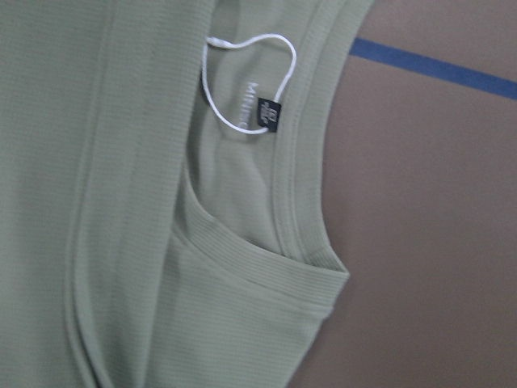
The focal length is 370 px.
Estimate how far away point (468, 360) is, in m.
0.221
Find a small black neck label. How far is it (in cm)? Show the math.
Location: (268, 109)
Edge pixels: (265, 126), (270, 100)
Span in pixels = √((270 - 265)² + (126 - 100)²) = 26 px
True span ≈ 1.4 cm
Depth = focal length · true span / span in pixels = 370 · 1.4 / 26 = 19.9 cm
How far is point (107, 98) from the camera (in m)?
0.183
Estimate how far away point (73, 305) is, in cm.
18.6
